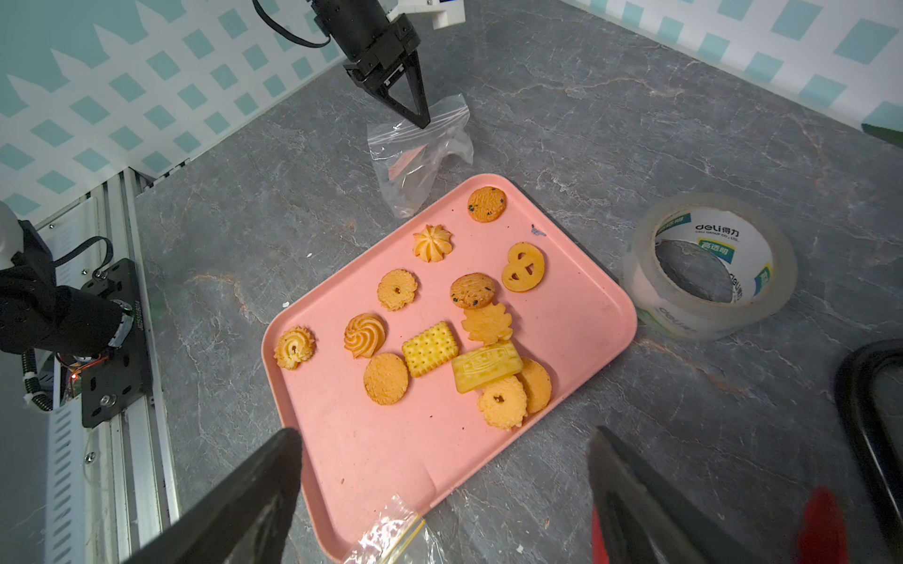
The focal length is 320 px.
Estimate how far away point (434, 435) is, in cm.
26.3
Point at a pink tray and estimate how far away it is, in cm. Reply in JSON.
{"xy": [409, 449], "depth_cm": 26.2}
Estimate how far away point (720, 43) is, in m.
0.386
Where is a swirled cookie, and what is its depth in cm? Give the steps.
Position in the image: (365, 332)
Edges: (344, 335), (384, 335)
Size in pixels = 384 − 344 = 40 px
True size ≈ 3.9 cm
Distance from the camera = focal length × true size ÷ size in pixels = 320 × 3.9 ÷ 40 = 31.2 cm
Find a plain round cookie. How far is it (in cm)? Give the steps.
Position in the image: (387, 371)
Edges: (363, 379), (408, 379)
Size in pixels = 408 − 363 = 45 px
True size ≈ 4.2 cm
Distance from the camera = focal length × true size ÷ size in pixels = 320 × 4.2 ÷ 45 = 29.9 cm
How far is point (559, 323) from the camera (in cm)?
28.0
